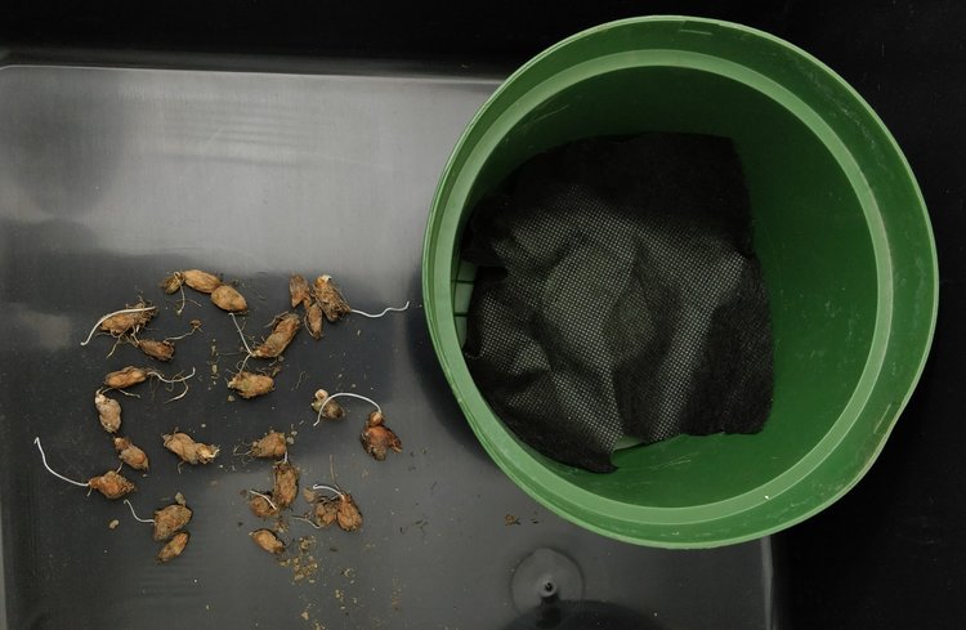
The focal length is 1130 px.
1. The dried brown bulb at (97, 483) — how long is it?
4.6 centimetres.
2. Would you say the dried brown bulb at (97, 483) is wider than 2.4 centimetres? Reply YES or NO.
NO.
3. At what distance from the camera does the dried brown bulb at (97, 483) appear?
53.8 centimetres.
